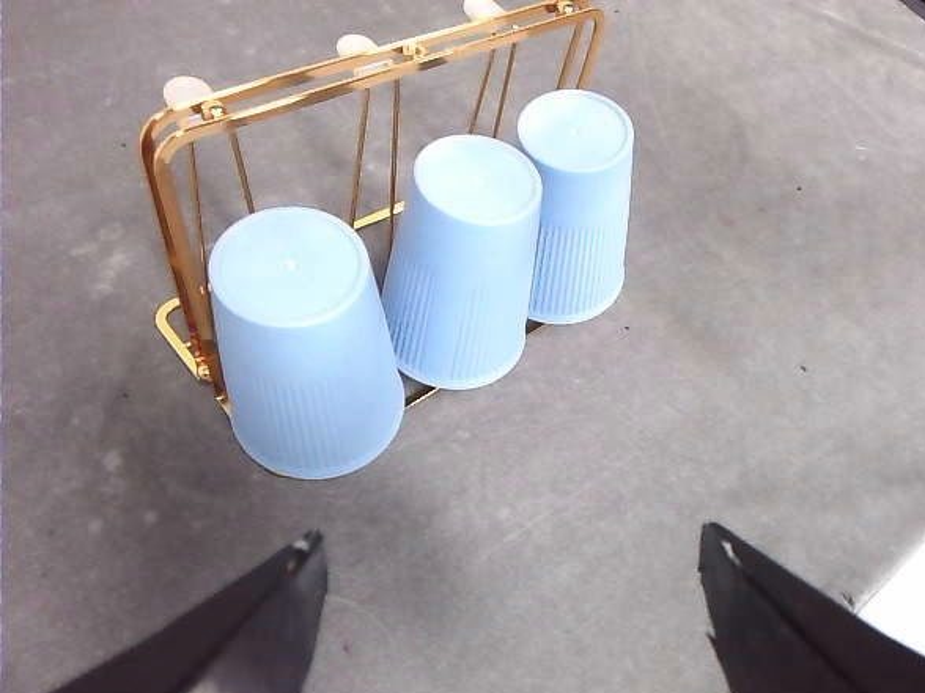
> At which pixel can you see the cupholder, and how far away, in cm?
(176,135), 25.4 cm
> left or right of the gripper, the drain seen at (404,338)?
I can't spot any drain.
